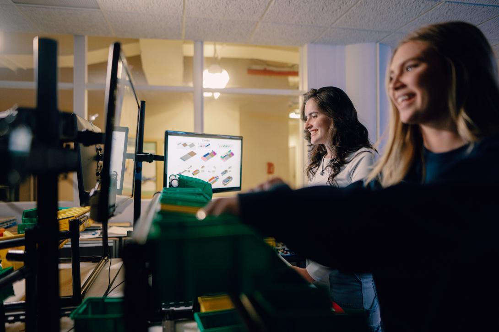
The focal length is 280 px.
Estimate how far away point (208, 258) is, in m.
0.445
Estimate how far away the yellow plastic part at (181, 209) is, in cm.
52.9
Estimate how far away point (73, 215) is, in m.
1.153
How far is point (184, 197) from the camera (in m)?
0.610
